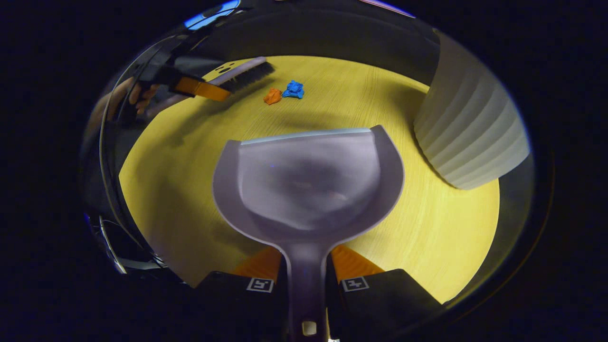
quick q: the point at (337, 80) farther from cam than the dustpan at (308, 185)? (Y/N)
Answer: Y
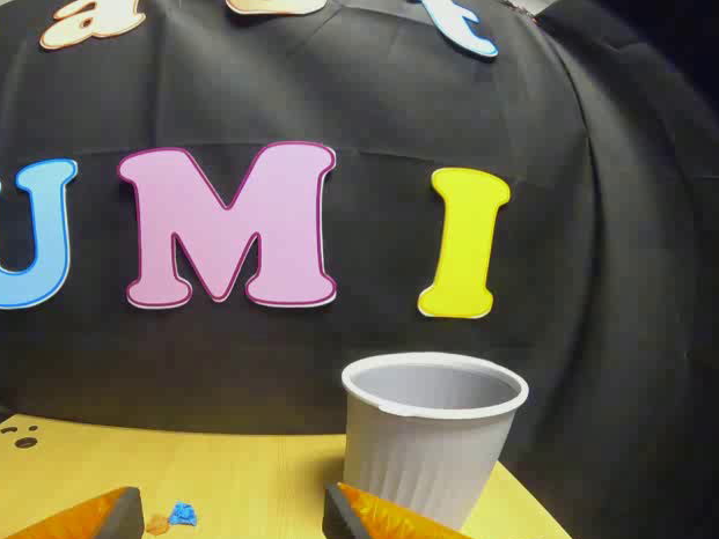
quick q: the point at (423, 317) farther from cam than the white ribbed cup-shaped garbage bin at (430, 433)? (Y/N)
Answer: Y
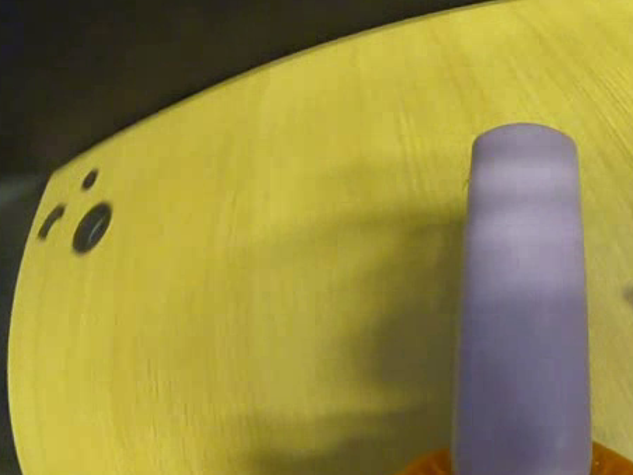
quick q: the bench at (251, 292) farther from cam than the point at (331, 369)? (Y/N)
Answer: Y
